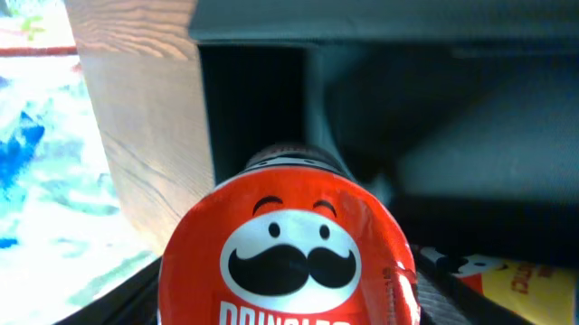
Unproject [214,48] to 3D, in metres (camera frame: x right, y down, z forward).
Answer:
(-0.036, -0.057, 0.147)

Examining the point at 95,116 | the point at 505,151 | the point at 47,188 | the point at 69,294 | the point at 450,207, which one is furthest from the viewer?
the point at 69,294

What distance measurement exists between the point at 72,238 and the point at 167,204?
29.99 inches

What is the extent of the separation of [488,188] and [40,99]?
1069mm

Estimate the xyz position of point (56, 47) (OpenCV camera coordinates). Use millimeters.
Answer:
(-648, -321, 818)

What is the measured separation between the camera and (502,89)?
125 millimetres

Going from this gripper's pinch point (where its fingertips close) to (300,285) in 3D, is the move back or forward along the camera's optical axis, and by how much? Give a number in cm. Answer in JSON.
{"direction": "back", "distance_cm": 2.3}

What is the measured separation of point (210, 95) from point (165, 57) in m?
0.237

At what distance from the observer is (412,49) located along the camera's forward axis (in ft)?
0.480

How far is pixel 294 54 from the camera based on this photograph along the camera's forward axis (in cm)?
19.0

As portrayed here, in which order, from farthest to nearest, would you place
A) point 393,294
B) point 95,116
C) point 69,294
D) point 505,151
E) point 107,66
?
1. point 69,294
2. point 95,116
3. point 107,66
4. point 505,151
5. point 393,294

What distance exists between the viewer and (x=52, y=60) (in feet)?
2.690

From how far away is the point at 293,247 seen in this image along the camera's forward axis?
0.240 ft

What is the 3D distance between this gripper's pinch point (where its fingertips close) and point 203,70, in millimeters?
105

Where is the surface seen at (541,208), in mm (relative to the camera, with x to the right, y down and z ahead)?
(111, 21, 127)

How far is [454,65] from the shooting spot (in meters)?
0.135

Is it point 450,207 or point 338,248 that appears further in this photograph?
point 450,207

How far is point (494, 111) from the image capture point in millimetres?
129

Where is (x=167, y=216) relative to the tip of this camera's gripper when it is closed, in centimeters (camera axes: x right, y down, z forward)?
(-21.1, 6.3, 42.4)

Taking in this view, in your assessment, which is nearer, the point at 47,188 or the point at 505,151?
the point at 505,151

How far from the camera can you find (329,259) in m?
0.072

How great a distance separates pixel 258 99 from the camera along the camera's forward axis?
17.7 cm

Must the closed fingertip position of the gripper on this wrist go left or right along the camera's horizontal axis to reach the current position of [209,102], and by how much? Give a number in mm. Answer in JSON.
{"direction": "left", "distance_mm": 40}

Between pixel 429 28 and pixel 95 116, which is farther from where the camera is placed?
pixel 95 116

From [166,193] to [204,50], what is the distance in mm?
394

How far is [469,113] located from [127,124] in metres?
0.548

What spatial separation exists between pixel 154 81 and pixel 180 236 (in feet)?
1.218
